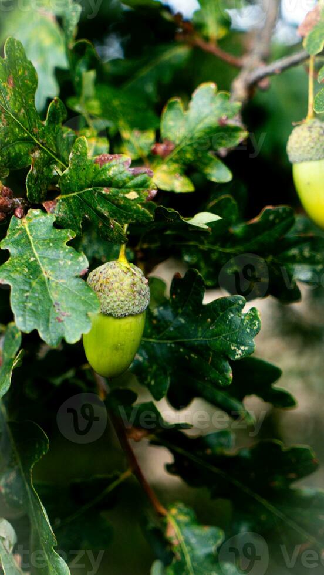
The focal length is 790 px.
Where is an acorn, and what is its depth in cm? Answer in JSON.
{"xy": [116, 316], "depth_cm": 18.4}
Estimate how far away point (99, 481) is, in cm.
25.2
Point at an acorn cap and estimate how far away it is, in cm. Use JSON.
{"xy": [120, 288], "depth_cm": 18.3}
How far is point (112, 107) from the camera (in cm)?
25.8
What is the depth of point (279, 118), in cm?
30.7
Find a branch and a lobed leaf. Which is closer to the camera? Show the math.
Branch: pixel (128, 447), depth: about 23.4 cm
Lobed leaf: pixel (194, 338), depth: about 21.0 cm
Depths: 21.0 < 23.4
Closer to the camera: lobed leaf
